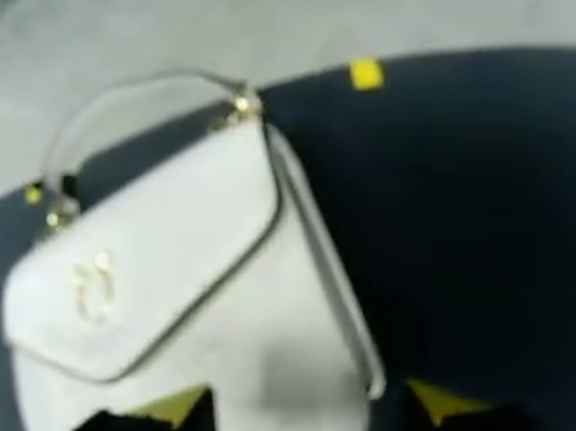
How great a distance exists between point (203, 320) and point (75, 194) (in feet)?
0.58

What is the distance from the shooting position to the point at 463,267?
15.8cm

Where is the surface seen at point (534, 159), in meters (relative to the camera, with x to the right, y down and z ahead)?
(0.122, -0.031, 0.154)

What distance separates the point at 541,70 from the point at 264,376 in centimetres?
20.4

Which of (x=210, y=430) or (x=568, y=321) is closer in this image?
(x=210, y=430)

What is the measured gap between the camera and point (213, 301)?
13.0cm

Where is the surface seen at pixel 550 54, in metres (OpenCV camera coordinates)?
(0.146, -0.095, 0.157)

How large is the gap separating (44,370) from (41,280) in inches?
1.89

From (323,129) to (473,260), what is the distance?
3.92 inches

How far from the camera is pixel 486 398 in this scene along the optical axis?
0.469 feet

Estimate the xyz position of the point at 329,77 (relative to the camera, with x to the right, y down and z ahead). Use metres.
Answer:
(0.022, -0.076, 0.194)

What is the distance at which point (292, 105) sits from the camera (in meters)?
0.20

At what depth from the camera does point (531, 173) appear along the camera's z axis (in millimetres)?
154

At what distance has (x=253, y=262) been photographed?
12.8 centimetres

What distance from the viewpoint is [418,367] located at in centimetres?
15.6

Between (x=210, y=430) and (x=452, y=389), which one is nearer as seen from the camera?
(x=210, y=430)

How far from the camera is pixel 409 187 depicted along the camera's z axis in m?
0.17

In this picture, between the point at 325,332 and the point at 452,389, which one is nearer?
the point at 325,332

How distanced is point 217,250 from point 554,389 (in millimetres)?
170

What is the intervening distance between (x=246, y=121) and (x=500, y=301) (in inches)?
5.46

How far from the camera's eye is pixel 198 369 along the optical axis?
126 mm
